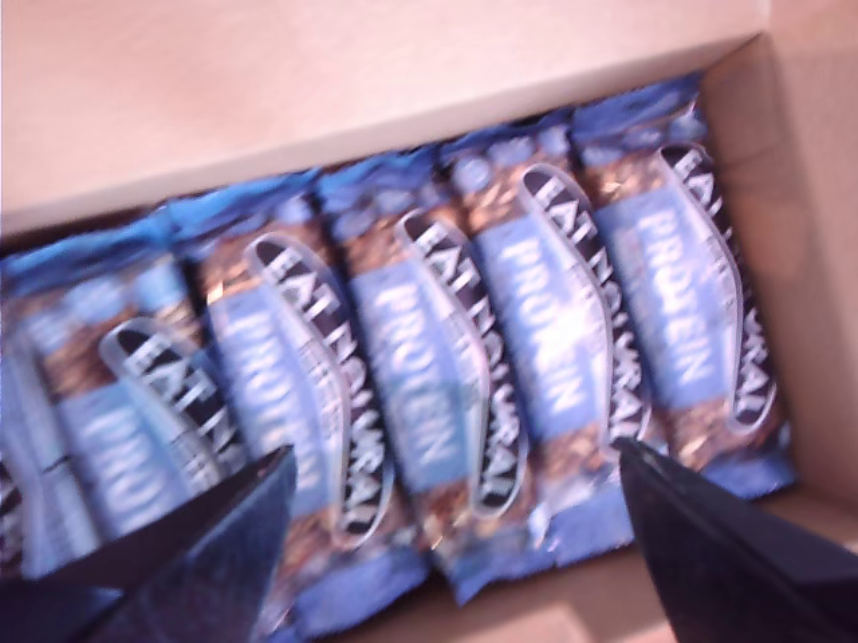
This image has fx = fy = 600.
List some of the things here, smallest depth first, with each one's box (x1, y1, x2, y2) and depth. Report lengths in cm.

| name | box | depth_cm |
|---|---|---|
| cardboard box | [3, 0, 858, 643] | 12.9 |
| blue protein bar | [3, 217, 247, 576] | 15.8 |
| blue protein bar | [168, 171, 428, 639] | 17.3 |
| blue protein bar | [319, 146, 552, 603] | 18.0 |
| blue protein bar | [442, 111, 661, 565] | 18.5 |
| blue protein bar | [574, 76, 795, 497] | 18.6 |

